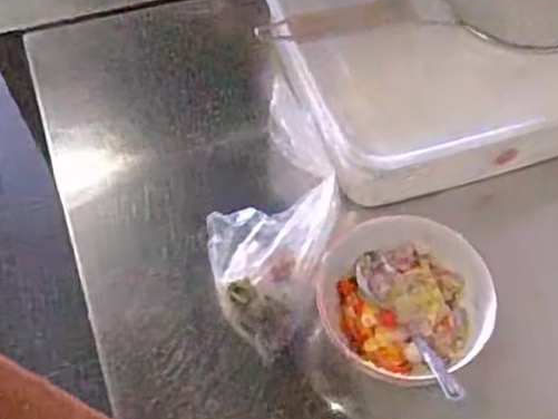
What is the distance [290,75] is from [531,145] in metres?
0.23

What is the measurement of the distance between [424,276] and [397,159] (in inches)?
4.06

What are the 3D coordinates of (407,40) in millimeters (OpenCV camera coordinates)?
(122, -160, 703)

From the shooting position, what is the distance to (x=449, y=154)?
64.9 centimetres

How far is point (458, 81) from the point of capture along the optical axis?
2.234 feet

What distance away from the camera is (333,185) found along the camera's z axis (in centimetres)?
64.4

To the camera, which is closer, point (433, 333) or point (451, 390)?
point (451, 390)

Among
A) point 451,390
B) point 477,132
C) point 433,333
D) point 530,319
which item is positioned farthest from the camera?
point 530,319

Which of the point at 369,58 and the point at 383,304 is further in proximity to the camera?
the point at 369,58

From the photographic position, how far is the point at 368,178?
66.1 cm

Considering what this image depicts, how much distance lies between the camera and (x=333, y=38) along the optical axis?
69.9cm

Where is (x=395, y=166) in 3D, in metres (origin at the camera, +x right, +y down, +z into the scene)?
(0.101, -0.037, 0.639)

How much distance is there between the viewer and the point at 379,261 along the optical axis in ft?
2.08

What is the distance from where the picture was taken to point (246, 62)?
892mm

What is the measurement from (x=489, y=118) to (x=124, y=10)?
16.87 inches

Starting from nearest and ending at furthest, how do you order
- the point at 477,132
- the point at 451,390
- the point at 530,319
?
the point at 451,390 < the point at 477,132 < the point at 530,319

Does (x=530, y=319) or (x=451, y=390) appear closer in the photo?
(x=451, y=390)

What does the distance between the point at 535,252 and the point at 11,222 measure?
129.1 cm

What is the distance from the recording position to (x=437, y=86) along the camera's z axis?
678 mm

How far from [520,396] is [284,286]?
434 millimetres

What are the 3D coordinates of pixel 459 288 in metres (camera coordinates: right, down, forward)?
(0.153, 0.067, 0.622)

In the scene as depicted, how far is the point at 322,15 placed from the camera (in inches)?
27.86

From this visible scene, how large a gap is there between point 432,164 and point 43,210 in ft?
4.14
